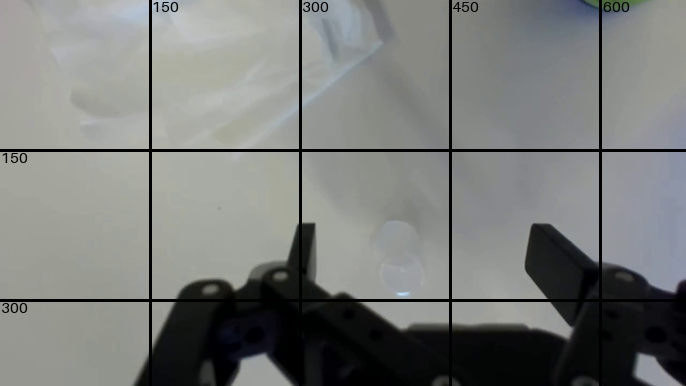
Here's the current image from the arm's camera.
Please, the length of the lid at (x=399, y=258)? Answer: around 1.6 inches
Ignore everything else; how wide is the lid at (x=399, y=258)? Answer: around 0.8 inches
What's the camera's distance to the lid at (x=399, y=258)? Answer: around 7.8 inches
